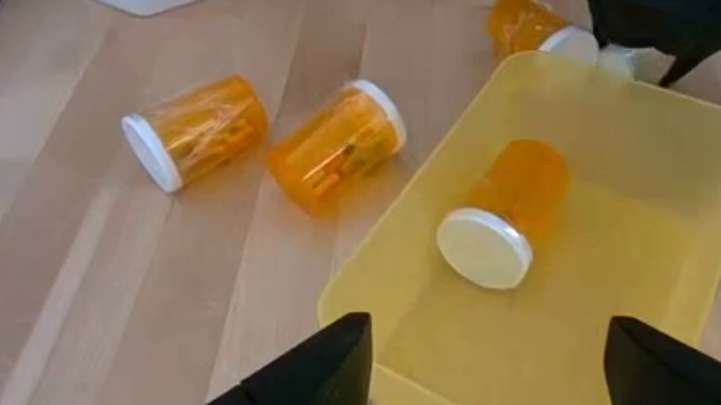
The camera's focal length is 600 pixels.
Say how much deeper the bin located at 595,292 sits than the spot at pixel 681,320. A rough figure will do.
About 37 millimeters.
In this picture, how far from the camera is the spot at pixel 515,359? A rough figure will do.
About 265 millimeters.
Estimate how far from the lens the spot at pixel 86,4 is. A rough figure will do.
About 501 millimeters.
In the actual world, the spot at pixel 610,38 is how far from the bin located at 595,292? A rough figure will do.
About 123 millimeters.
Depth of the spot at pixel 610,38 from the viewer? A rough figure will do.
About 281 millimeters.
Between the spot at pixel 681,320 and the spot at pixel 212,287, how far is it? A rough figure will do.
About 224 millimeters.
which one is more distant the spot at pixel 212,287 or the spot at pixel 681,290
The spot at pixel 212,287.
